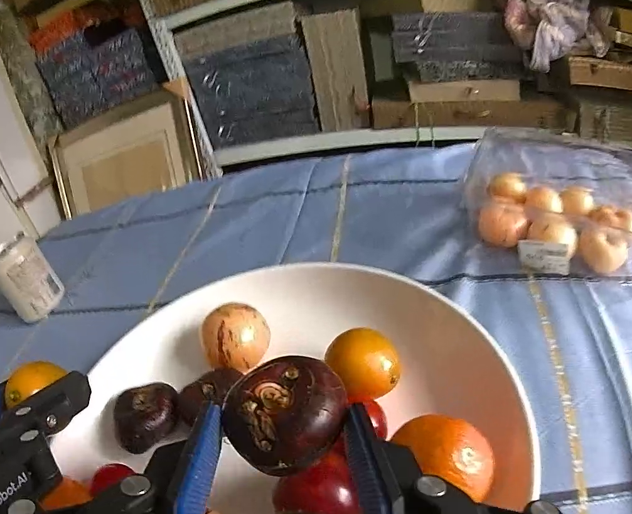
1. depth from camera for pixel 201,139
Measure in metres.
1.233
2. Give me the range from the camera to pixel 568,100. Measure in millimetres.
941
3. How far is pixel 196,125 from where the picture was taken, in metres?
1.200
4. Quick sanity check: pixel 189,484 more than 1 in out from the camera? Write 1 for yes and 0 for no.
1
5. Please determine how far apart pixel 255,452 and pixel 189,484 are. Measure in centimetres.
3.5
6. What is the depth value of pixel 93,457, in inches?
7.1
